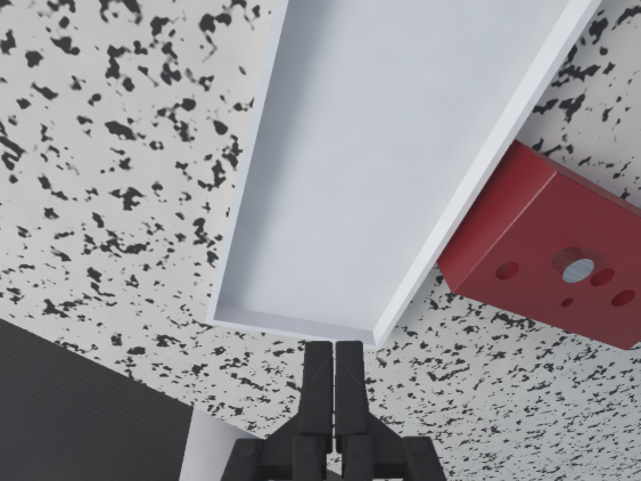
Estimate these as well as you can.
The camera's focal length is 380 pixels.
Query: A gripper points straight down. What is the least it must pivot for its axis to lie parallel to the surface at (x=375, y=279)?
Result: 90°
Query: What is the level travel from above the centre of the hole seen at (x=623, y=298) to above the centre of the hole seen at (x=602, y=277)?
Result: 2.6 cm
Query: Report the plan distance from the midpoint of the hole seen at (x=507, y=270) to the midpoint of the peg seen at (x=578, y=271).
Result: 2.8 cm
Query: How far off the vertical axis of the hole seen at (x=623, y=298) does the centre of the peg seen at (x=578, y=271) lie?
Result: 5.4 cm
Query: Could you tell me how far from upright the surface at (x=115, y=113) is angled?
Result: 90°
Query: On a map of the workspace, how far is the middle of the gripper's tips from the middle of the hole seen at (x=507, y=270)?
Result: 8.8 cm
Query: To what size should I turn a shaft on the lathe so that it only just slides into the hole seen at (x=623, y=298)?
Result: 1.2 cm
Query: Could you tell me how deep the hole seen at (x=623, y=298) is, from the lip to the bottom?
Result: 0.5 cm
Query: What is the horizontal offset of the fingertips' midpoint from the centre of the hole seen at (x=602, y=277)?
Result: 14.1 cm
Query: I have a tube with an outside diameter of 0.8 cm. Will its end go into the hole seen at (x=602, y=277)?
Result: yes
